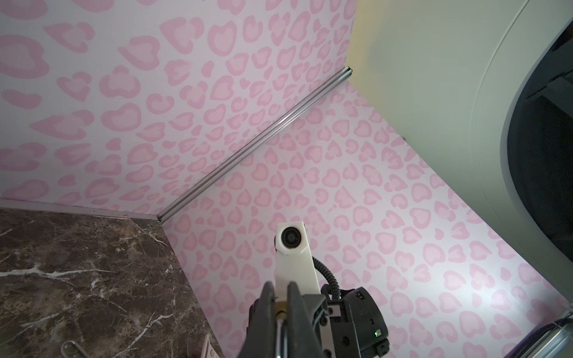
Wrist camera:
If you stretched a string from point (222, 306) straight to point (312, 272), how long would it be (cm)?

65.5 cm

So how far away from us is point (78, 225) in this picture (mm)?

461 mm

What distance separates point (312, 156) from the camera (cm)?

80.6 cm

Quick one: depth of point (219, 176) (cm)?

81.1 cm

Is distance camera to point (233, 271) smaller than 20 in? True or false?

False

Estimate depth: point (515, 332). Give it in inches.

24.1 in

